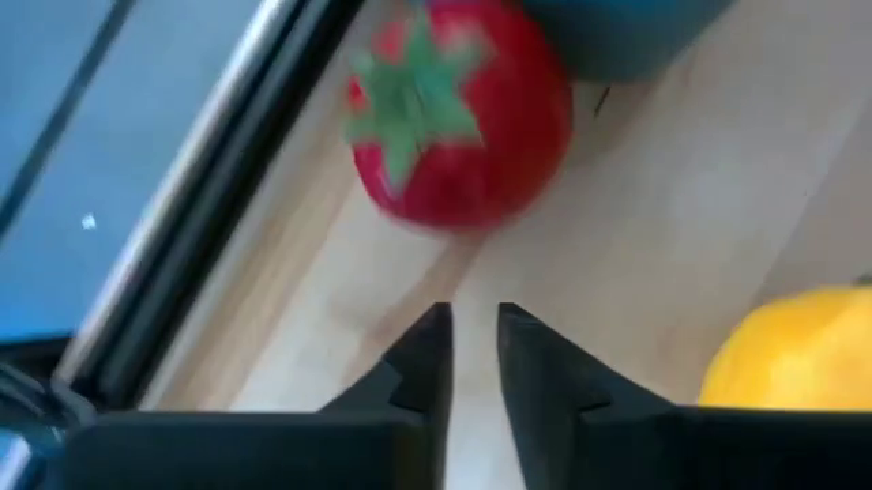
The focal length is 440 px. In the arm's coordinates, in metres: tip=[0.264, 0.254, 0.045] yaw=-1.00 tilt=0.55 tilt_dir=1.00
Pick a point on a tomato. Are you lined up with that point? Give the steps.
Tomato: at (461, 100)
Going straight down, the gripper lands at: (502, 321)
Gap right in the image ≈ -0.003 m
Gap up in the image ≈ 0.055 m
Image right, in the arm's axes = (cos(yaw), sin(yaw)) = (cos(-1.00), sin(-1.00)) = (0.540, -0.841)
Image up, in the arm's axes = (-sin(yaw), cos(yaw)) = (0.841, 0.540)
Move = gap right * image right + gap up * image up = -0.003 * (0.540, -0.841) + 0.055 * (0.841, 0.540) = (0.045, 0.032) m
Goal = tip + move = (0.264, 0.254) + (0.045, 0.032) = (0.309, 0.286) m
Distance to move = sqrt(0.045^2 + 0.032^2) = 0.055 m
Lined up (within 0.02 m)? 0.055 >= 0.02, so no
